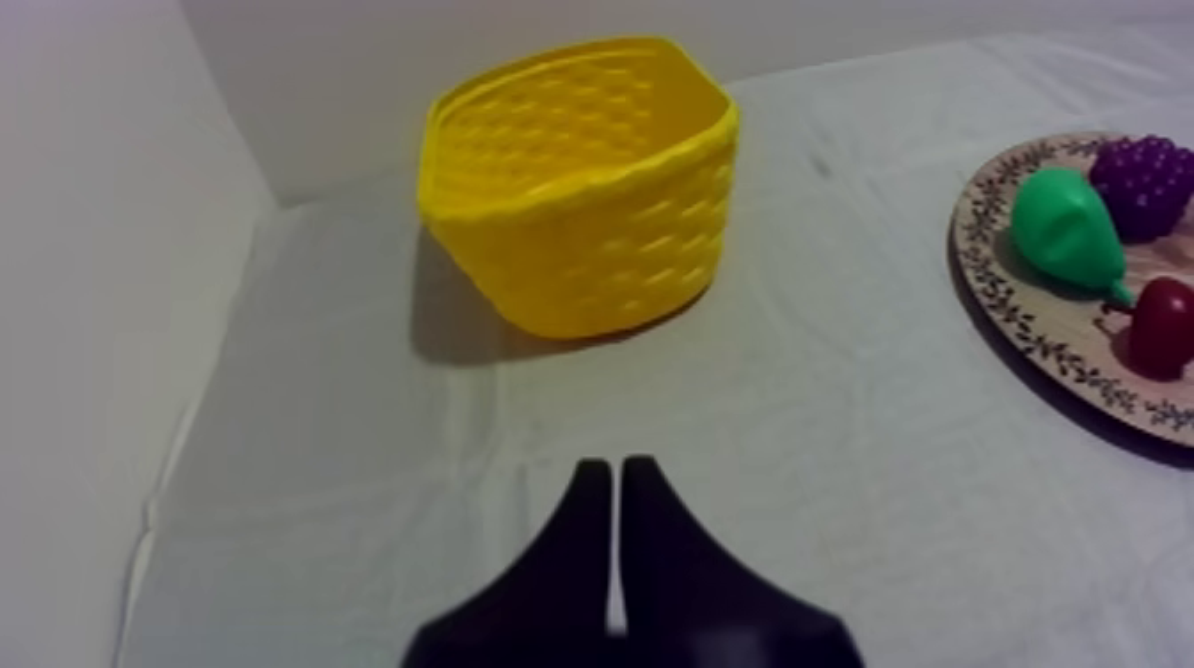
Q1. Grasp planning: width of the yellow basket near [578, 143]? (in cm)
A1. About 17.2 cm

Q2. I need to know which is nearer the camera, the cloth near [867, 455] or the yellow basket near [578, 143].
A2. The cloth

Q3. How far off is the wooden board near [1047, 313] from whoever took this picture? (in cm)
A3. About 33.9 cm

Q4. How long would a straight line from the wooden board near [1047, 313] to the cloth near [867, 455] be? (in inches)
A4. About 5.9 in

